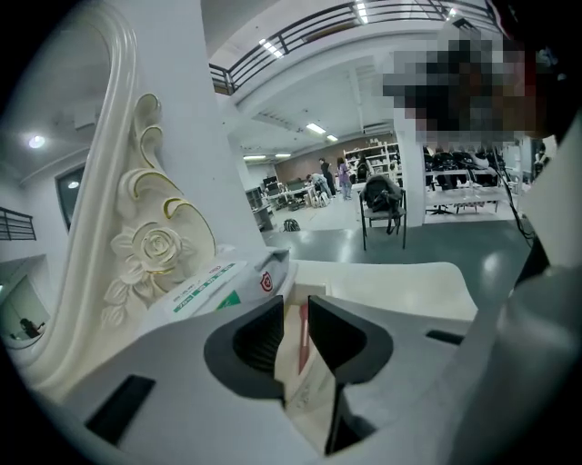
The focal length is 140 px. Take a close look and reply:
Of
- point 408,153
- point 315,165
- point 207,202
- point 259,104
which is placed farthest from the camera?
point 315,165

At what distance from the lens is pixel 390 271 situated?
0.242 metres

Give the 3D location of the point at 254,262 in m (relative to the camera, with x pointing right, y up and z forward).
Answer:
(-0.041, -0.034, 0.140)

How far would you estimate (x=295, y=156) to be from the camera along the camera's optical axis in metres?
4.528

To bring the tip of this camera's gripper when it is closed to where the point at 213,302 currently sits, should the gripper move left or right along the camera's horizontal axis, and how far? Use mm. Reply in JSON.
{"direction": "left", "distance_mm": 71}

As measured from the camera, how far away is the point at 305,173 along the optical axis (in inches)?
179.44

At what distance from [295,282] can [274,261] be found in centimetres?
5.6

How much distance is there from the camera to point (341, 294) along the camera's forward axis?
0.763 ft

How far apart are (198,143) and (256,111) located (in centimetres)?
275.5

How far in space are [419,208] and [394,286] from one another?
207.0 centimetres

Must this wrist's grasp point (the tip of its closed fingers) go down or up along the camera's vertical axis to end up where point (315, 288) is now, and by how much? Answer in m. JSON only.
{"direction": "down", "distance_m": 0.028}

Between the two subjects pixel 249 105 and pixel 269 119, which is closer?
pixel 249 105

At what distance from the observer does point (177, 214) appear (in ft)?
0.534

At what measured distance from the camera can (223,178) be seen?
27.4 cm

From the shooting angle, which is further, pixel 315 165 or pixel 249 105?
pixel 315 165

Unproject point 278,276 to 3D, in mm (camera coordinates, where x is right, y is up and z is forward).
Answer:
(-17, -54, 154)

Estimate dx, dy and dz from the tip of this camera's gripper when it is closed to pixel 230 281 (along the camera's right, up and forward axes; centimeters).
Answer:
(-6.5, 0.6, 0.5)

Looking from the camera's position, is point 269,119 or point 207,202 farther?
point 269,119

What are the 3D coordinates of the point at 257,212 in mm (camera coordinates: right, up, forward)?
(-940, 457, 3574)

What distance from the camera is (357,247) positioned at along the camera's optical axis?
5.588 feet

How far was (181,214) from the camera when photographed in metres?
0.167

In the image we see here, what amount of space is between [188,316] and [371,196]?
5.531 ft

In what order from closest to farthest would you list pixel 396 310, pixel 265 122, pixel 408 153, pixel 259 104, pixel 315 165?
pixel 396 310
pixel 408 153
pixel 259 104
pixel 265 122
pixel 315 165

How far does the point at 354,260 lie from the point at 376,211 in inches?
24.17

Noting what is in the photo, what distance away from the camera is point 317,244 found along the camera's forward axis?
210.7 centimetres

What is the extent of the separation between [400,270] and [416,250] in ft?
5.124

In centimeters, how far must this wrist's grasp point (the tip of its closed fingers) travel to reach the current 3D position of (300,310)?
10.8
